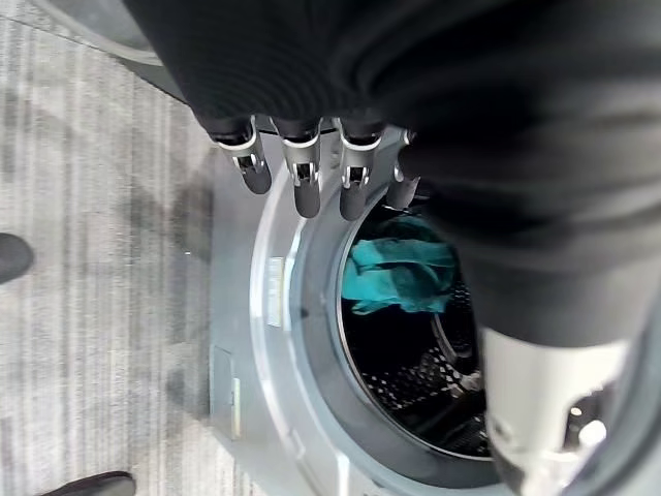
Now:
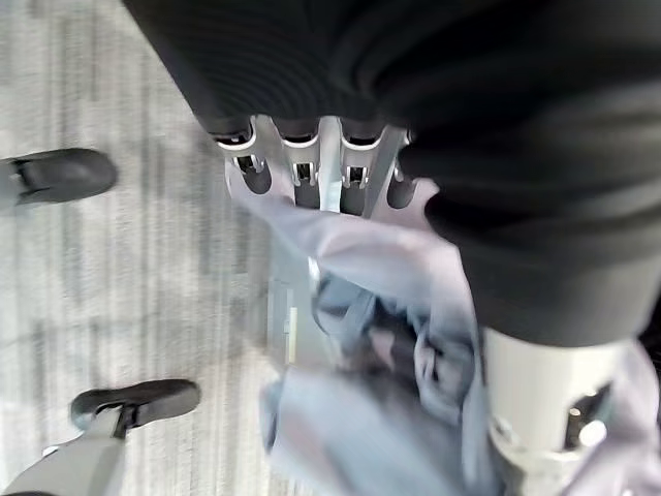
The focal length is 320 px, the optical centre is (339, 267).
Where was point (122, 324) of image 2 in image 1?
[39, 422]
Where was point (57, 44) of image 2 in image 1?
out of view
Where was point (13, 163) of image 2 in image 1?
out of view
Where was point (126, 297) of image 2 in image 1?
[44, 388]
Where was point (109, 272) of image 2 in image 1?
[24, 363]
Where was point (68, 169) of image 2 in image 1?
out of view
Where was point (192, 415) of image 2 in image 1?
out of view
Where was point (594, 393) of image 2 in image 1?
on the gripper
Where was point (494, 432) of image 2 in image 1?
on the gripper
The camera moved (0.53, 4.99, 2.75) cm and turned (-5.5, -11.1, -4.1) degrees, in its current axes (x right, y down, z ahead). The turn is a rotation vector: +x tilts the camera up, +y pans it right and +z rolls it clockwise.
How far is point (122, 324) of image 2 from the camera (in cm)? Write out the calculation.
In image 1: (39, 422)
Lens distortion: small
With the camera's turn undone = (39, 422) rotated by (5.5, 11.1, 4.1) degrees = (139, 351)
Shift in y = 351 - 324 = 27 px
Pixels from centre = 351 - 267 = 84 px
Depth = (focal length · move down - pixels from centre · move ahead) / shift = (320 · 4.99 - 84 · 2.75) / 27 = (1596.8 - 231) / 27 = 1365.8 / 27 = 50.6 cm
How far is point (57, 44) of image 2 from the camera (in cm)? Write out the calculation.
In image 1: out of view, so can't triangulate
Depth ≈ 40.9 cm
